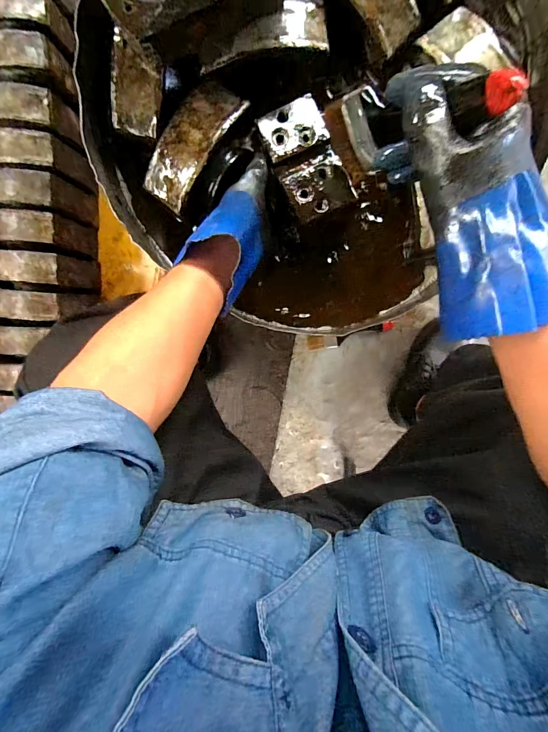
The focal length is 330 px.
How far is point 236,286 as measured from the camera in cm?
40.7

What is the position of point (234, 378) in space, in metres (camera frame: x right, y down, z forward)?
(-0.103, 0.033, 0.858)

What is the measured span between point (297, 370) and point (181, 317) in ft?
1.76

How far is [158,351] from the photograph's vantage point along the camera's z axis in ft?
0.98

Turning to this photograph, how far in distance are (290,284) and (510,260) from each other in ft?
1.04

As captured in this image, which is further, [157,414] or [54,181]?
[54,181]

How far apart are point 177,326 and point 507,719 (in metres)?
0.35

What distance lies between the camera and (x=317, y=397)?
83.8 cm

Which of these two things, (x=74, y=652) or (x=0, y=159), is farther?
(x=0, y=159)

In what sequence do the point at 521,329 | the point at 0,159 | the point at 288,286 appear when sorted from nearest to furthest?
the point at 521,329 → the point at 288,286 → the point at 0,159

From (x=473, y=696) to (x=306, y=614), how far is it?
9.6 centimetres

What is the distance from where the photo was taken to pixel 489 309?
9.49 inches

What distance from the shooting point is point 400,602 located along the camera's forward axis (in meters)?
0.22

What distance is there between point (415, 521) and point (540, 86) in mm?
558

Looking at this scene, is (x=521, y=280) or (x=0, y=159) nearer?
(x=521, y=280)

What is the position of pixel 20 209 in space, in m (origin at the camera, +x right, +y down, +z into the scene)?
(-0.524, -0.324, 0.682)

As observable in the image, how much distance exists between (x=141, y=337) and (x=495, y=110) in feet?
1.01

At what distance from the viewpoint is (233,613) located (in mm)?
201

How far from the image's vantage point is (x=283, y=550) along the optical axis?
257mm

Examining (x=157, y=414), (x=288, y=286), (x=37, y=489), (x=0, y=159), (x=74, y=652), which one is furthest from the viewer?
(x=0, y=159)

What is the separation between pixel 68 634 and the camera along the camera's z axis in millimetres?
157

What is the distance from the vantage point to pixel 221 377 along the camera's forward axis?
2.804 feet

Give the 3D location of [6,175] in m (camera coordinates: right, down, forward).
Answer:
(-0.545, -0.388, 0.674)
